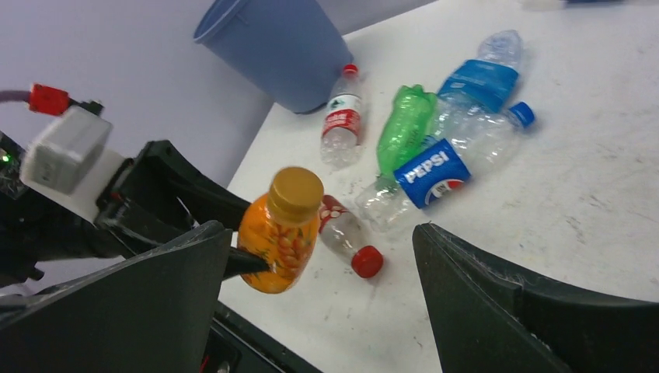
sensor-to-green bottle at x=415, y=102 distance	47.6 centimetres.
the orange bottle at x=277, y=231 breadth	6.0 centimetres.
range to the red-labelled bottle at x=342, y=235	45.4 centimetres.
